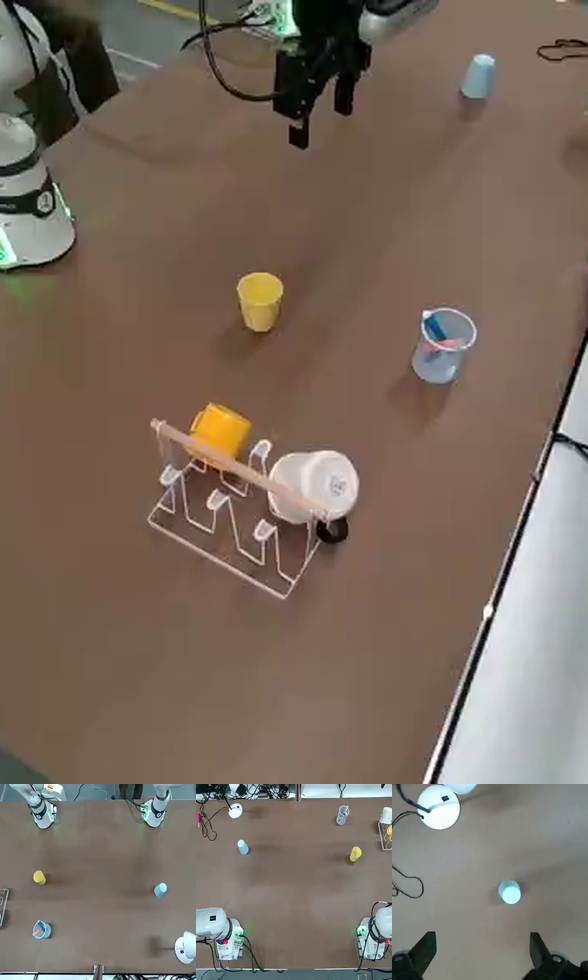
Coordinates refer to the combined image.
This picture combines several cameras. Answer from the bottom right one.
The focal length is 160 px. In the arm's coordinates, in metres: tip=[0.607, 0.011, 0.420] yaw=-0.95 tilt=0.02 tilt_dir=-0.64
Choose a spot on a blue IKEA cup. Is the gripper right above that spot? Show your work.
Blue IKEA cup: pixel (510, 892)
Spot straight below the gripper: (490, 882)
Gap right in the image ≈ 0.063 m
Gap up in the image ≈ -0.020 m
Image right, in the arm's axes = (cos(yaw), sin(yaw)) = (cos(-0.95), sin(-0.95)) = (0.582, -0.813)
Image up, in the arm's axes = (-sin(yaw), cos(yaw)) = (0.813, 0.582)
Move = gap right × image right + gap up × image up = 0.063 × (0.582, -0.813) + (-0.020) × (0.813, 0.582) = (0.020, -0.063) m
Target = tip + move = (0.607, 0.011) + (0.020, -0.063) = (0.627, -0.052) m
Distance to move = √(0.020² + (-0.063)²) = 0.066 m
Lined up (within 0.02 m)? 0.066 ≥ 0.02, so no
